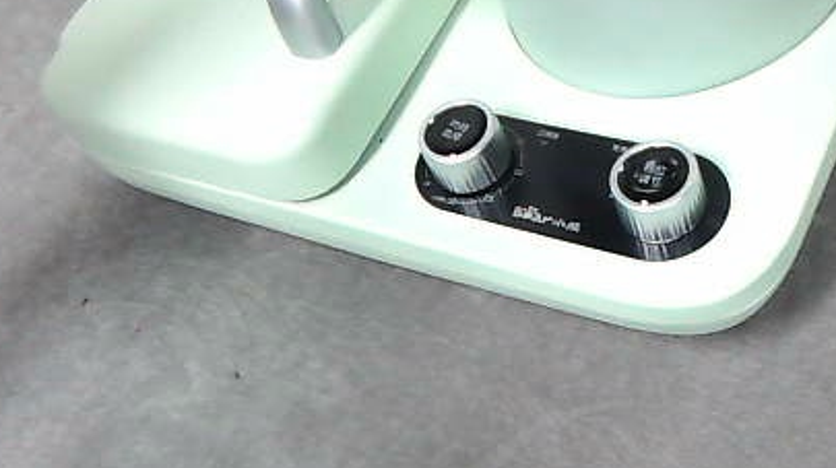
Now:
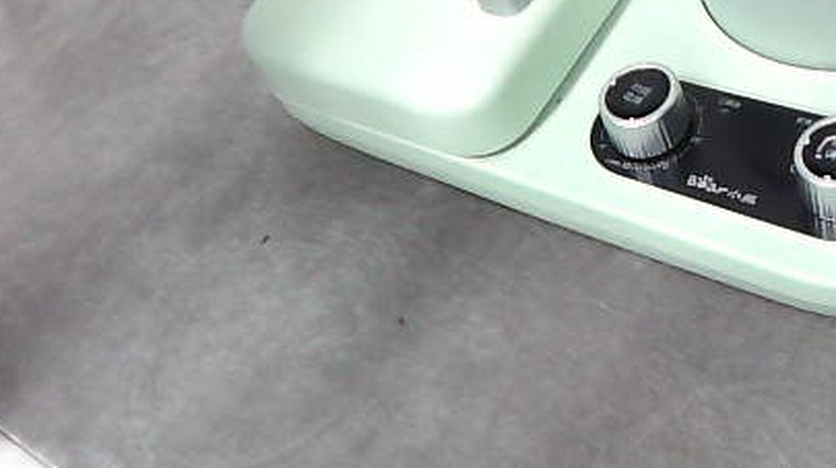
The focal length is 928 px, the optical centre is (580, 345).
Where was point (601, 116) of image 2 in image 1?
[423, 154]
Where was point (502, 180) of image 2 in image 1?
[330, 223]
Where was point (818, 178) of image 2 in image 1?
[635, 203]
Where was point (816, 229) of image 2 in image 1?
[639, 252]
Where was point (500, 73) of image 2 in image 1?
[316, 116]
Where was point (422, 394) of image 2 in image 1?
[264, 448]
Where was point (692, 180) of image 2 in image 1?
[518, 211]
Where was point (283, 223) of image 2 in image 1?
[104, 283]
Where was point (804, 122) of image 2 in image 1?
[618, 149]
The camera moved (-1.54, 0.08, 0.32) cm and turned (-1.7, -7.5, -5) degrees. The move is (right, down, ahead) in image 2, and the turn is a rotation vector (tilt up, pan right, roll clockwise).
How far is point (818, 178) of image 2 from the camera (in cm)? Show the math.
Same point in image 1: (635, 203)
Lens distortion: small
Without the rotation = (635, 203) rotated by (1.7, 7.5, 5) degrees = (773, 183)
Shift in x = 773 - 818 = -45 px
Pixels from centre = 773 - 580 = 193 px
Depth = (focal length × move right - pixels from centre × move ahead) / shift = (928 × (-1.54) - 193 × 0.32) / (-45) = (-1429.12 - 61.76) / (-45) = -1490.88 / (-45) = 33.1 cm
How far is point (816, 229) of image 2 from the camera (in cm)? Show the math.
Same point in image 1: (639, 252)
Lens distortion: small
Without the rotation = (639, 252) rotated by (1.7, 7.5, 5) degrees = (772, 233)
Shift in x = 772 - 816 = -44 px
Pixels from centre = 772 - 580 = 192 px
Depth = (focal length × move right - pixels from centre × move ahead) / shift = (928 × (-1.54) - 192 × 0.32) / (-44) = (-1429.12 - 61.44) / (-44) = -1490.56 / (-44) = 33.9 cm
